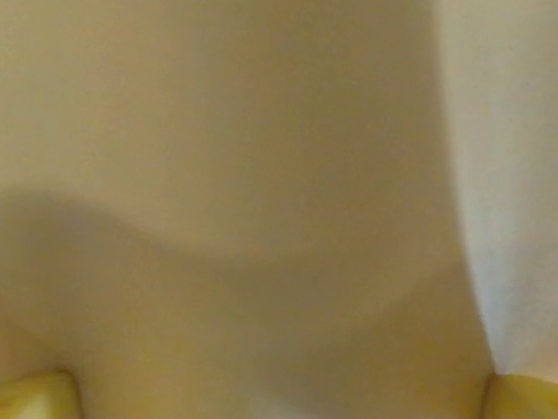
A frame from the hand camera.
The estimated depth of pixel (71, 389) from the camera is 9.0 cm.
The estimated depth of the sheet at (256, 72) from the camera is 7.1 cm.
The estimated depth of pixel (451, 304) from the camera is 8.5 cm.
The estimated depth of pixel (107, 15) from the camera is 6.8 cm.
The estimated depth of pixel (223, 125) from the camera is 7.4 cm.
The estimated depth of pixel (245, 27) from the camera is 6.9 cm.
